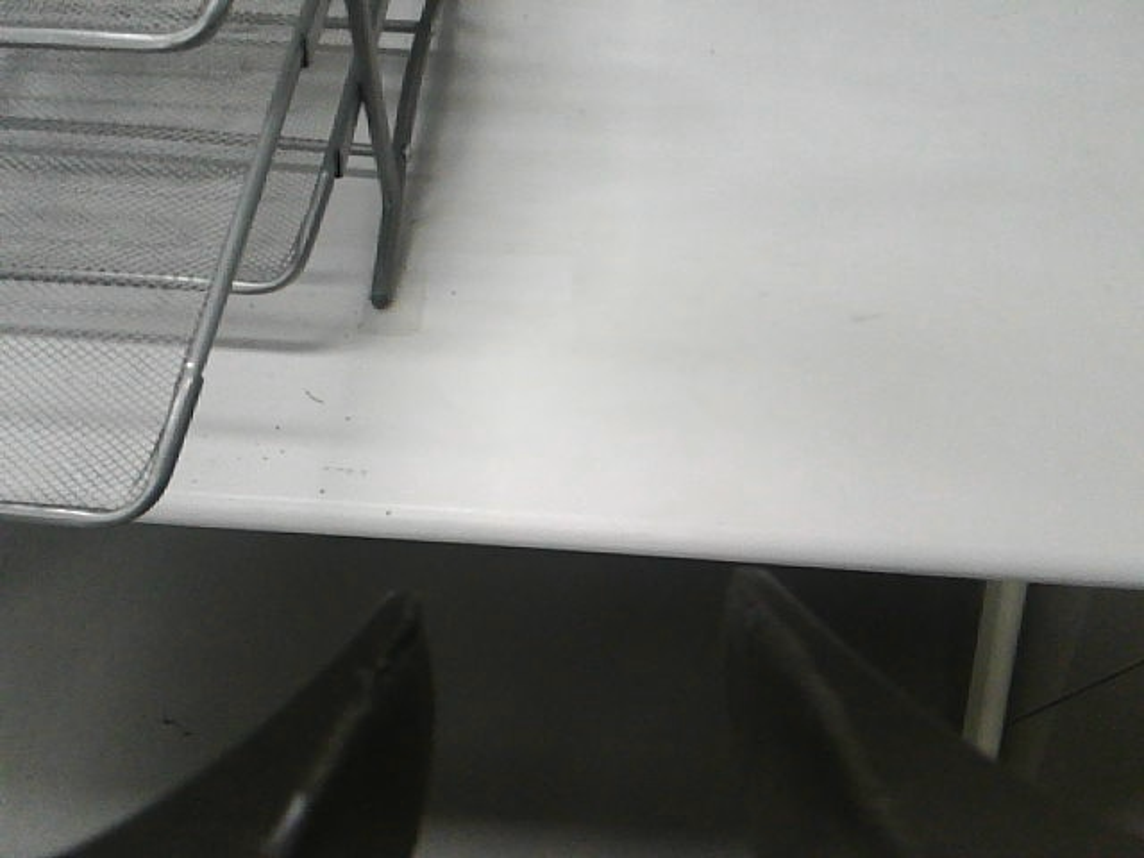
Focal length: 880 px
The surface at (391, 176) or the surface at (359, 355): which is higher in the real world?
The surface at (391, 176)
